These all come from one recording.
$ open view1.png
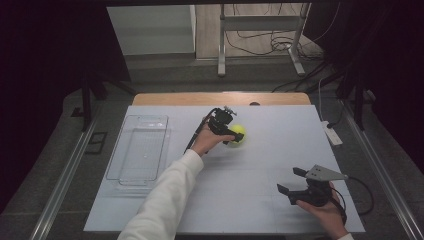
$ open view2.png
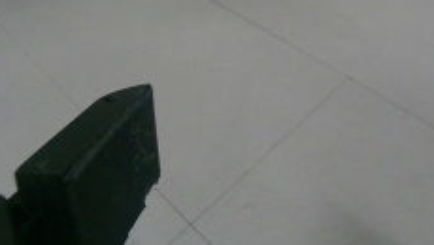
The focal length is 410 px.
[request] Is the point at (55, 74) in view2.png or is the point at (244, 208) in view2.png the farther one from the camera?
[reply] The point at (55, 74) in view2.png.
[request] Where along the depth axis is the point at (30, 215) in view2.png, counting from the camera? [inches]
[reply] 2.8 in.
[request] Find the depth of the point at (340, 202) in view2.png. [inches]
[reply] 5.9 in.
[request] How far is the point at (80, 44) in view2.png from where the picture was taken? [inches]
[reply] 9.2 in.
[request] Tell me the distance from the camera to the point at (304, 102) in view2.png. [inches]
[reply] 7.1 in.
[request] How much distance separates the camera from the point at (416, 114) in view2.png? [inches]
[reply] 6.4 in.
